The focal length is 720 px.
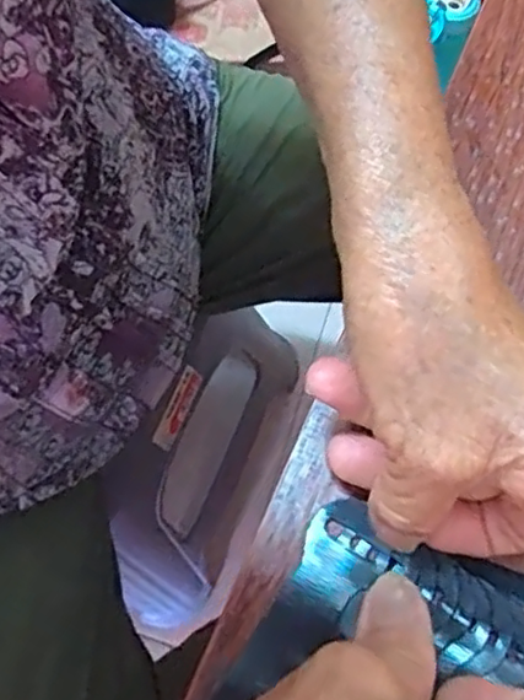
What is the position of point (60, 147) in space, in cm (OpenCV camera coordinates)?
(-6.9, -7.1, 24.9)

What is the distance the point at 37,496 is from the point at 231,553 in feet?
1.398

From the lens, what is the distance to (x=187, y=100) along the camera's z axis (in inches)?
16.73

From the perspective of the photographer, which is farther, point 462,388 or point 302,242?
point 302,242

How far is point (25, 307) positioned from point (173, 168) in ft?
0.436

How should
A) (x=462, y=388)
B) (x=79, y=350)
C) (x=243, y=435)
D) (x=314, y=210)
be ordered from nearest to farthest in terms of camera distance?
(x=462, y=388), (x=79, y=350), (x=314, y=210), (x=243, y=435)

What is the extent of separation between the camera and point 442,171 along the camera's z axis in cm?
19.2

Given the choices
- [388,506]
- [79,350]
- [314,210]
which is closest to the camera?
[388,506]

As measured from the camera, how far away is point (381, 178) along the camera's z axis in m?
0.187

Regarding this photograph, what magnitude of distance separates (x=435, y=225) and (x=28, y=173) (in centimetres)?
14.7

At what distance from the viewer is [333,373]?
230 millimetres

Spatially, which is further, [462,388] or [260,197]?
[260,197]

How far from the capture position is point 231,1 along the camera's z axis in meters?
0.779

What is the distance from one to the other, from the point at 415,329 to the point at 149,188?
0.699 ft

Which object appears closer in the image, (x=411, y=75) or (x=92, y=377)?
(x=411, y=75)

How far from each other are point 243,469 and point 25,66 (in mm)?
628

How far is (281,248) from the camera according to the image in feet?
1.525

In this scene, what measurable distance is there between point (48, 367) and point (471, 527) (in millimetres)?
177

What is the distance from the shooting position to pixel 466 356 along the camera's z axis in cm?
18.3

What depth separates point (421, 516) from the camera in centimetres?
20.9

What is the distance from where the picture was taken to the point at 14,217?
0.873 feet

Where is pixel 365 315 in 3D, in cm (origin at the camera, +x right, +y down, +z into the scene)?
(2.8, -1.0, 19.0)

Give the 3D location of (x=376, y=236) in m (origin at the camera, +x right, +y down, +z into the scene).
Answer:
(0.031, -0.031, 0.188)
